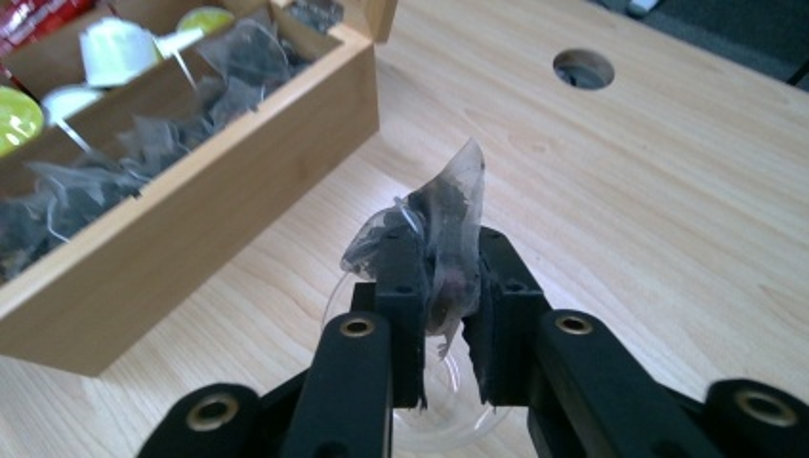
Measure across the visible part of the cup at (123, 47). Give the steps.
Actual span ≈ 4.1 cm
Endpoints: (82, 60), (153, 39)
Span in pixels = sqrt((153 - 82)^2 + (60 - 39)^2) = 74 px
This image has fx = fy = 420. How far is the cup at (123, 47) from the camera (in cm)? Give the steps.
Distance = focal length * actual span / span in pixels = 420 * 4.1 / 74 = 23.3 cm
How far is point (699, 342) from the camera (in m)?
0.232
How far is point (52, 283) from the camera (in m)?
0.168
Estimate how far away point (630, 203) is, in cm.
27.5
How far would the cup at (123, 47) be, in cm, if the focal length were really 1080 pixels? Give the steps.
Distance = focal length * actual span / span in pixels = 1080 * 4.1 / 74 = 59.8 cm
